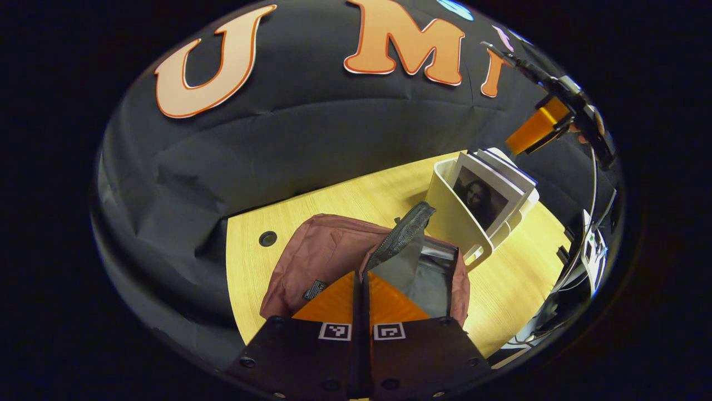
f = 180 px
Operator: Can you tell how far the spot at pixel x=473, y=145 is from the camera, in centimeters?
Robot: 75.5 centimeters
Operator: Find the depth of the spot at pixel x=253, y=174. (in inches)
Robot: 16.7 inches
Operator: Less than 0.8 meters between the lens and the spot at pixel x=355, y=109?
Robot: yes
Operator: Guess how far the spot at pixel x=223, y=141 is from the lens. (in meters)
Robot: 0.304 meters
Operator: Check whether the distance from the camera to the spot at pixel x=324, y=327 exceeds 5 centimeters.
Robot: yes
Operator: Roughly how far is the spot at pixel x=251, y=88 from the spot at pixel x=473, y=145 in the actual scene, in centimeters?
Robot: 99.1 centimeters
